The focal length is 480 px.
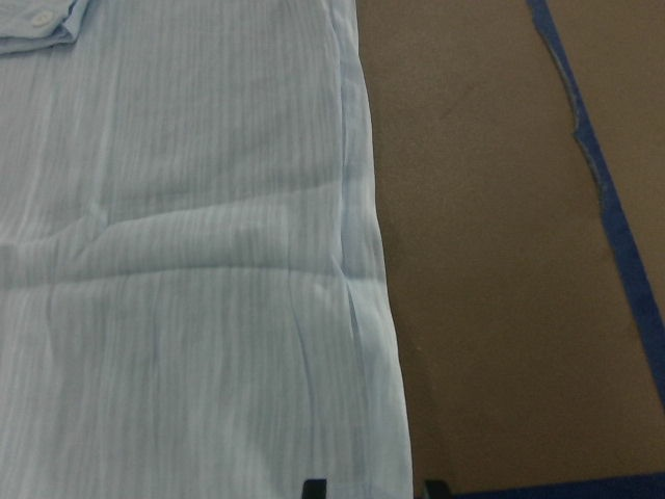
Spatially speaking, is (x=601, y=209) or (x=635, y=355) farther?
(x=601, y=209)

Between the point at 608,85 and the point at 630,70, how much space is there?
1.4cm

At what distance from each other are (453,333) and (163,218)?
0.135 meters

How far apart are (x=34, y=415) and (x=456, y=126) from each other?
21.6 cm

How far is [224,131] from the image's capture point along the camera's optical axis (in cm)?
23.2

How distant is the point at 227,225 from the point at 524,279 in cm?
12.7

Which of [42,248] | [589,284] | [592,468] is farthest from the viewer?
[42,248]

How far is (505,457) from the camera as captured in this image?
0.170 m

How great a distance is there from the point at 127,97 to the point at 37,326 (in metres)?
0.121

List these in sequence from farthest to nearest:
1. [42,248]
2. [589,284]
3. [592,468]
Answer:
[42,248] > [589,284] > [592,468]

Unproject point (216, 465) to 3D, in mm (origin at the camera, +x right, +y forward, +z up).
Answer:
(-43, 175, -79)

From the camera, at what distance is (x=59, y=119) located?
246mm

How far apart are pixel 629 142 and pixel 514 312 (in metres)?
0.096

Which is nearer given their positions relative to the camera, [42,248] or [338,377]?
[338,377]

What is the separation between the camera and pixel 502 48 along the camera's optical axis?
23.7cm

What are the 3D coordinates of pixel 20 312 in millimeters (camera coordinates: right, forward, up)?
(-134, 205, -28)

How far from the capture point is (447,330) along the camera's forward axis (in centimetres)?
18.8

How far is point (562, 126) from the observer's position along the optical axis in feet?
0.713

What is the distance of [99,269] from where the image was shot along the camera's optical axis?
209 mm

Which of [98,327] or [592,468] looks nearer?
[592,468]

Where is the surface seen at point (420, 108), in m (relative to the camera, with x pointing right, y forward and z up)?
(0.041, 0.228, 0.066)

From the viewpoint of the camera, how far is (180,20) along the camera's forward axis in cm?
26.3

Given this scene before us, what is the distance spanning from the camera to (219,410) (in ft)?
0.598
